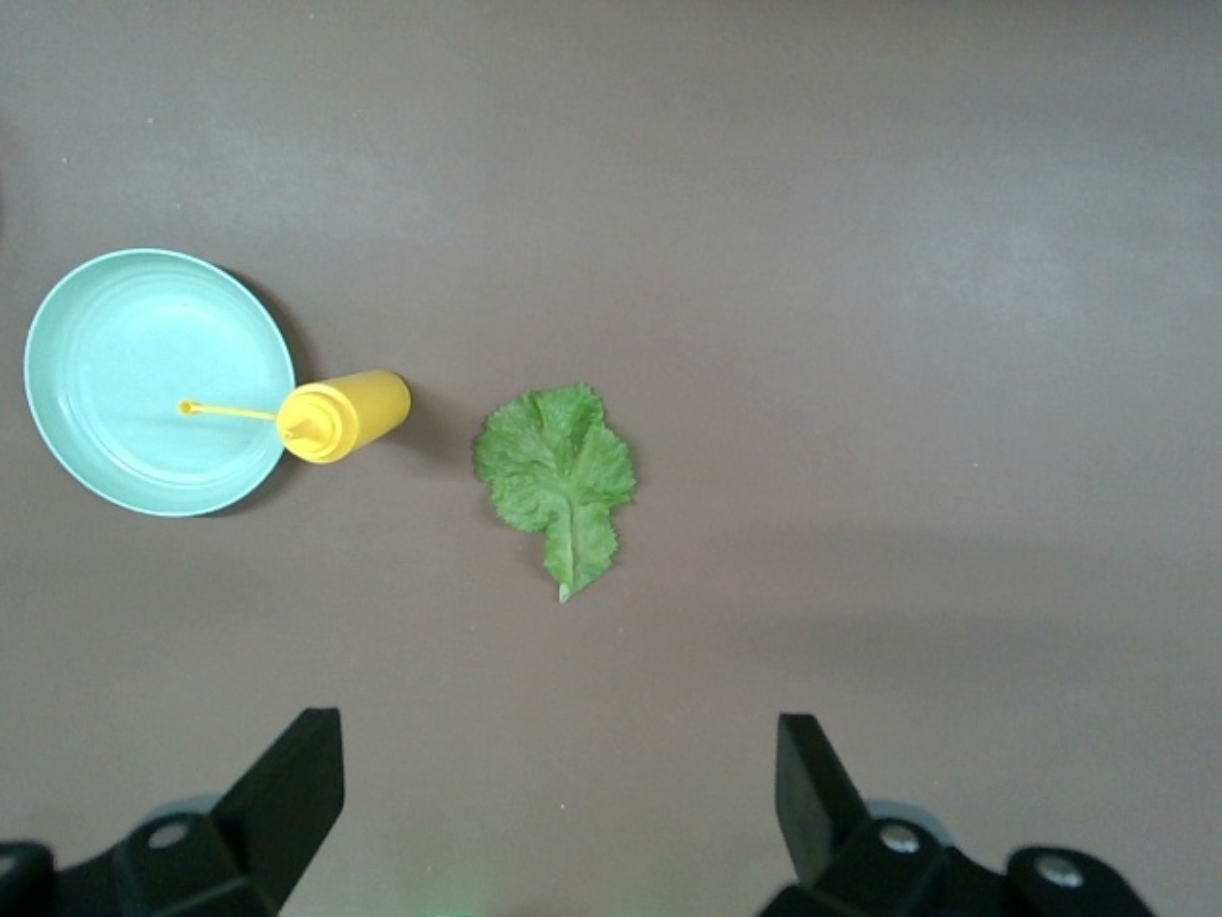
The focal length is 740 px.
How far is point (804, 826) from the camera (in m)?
0.126
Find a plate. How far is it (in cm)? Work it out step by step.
Pixel: (146, 329)
Endpoints: (135, 509), (179, 253)
Size in the image = √((179 − 135)² + (509 − 253)²) = 260 px
True size ≈ 19.7 cm
Depth = focal length × true size ÷ size in the image = 740 × 19.7 ÷ 260 = 56.1 cm
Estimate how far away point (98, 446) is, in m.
0.566
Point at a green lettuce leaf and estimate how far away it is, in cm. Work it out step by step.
Pixel: (554, 467)
Endpoints: (515, 399), (610, 562)
Size in the image = √((610 − 515)² + (562 − 399)²) = 189 px
True size ≈ 14.9 cm
Depth = focal length × true size ÷ size in the image = 740 × 14.9 ÷ 189 = 58.3 cm
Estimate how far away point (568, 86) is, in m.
0.534
